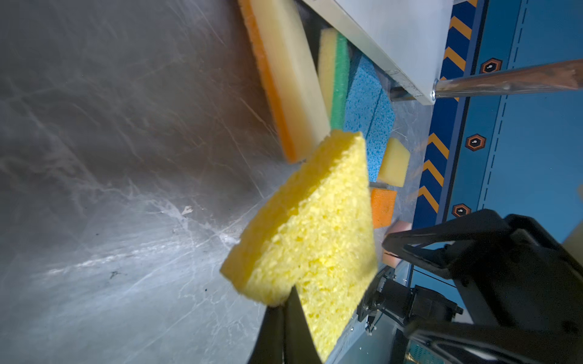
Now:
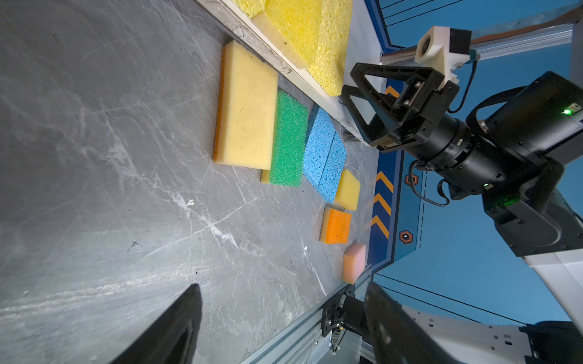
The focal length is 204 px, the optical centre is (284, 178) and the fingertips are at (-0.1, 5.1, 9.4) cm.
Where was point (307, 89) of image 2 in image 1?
[345, 25]
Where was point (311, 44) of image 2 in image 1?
out of view
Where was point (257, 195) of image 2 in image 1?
[279, 185]
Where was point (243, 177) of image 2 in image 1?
[257, 166]
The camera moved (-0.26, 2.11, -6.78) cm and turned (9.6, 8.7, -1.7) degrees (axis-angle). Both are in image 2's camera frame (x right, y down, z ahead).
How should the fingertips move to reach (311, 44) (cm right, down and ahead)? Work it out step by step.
In image 1: out of view, so can't triangulate
Depth by eye ≈ 19.7 cm
Right of the camera ≈ 2.7 cm
Down from the camera ≈ -12.1 cm
Offset = (right, down, depth) - fingertips = (2.7, -12.1, 19.7) - (-0.1, 5.1, 9.4) = (2.8, -17.2, 10.3) cm
If I closed now, would that point be between the fingertips? no
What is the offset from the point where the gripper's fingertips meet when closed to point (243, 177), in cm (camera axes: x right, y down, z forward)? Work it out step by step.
In image 1: (257, 166)
Lens distortion: small
Without the rotation = (257, 166) rotated by (-9.6, -8.7, 1.7) degrees = (224, 199)
Parallax in y = 199 - 177 = 22 px
Pixels from centre = 199 - 178 = 21 px
Depth = (focal length × move down - pixels from centre × move ahead) / parallax = (204 × 2.11 - 21 × (-6.78)) / 22 = (430.44 - (-142.38)) / 22 = 572.82 / 22 = 26.0 cm
Right of the camera = (x - centre x) × depth / focal length = (243 - 284) × 26.0 / 204 = -5.2 cm
Down from the camera = (y - centre y) × depth / focal length = (177 - 178) × 26.0 / 204 = -0.1 cm
Offset = (right, down, depth) - fingertips = (-5.2, -0.1, 26.0) - (-0.1, 5.1, 9.4) = (-5.1, -5.2, 16.6) cm
If I closed now, would that point be between the fingertips? no
